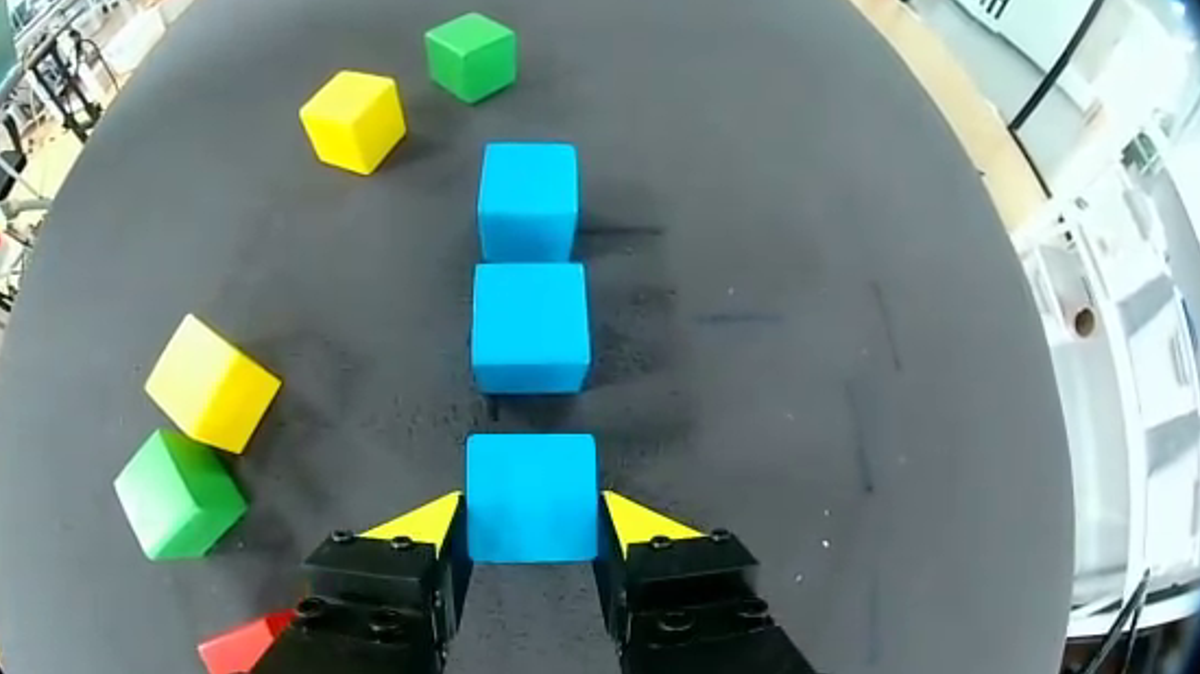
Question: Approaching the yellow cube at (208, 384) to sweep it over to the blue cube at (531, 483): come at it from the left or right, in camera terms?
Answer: Left.

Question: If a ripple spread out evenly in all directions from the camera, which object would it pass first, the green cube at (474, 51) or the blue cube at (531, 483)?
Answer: The blue cube.

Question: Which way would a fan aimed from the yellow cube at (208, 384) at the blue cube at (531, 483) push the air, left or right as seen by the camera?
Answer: Right.

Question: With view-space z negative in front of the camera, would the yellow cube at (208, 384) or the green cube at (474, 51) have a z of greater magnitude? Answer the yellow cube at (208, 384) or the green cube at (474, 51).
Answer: The green cube.

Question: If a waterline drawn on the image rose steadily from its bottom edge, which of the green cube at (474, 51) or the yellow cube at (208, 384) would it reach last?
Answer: The green cube.

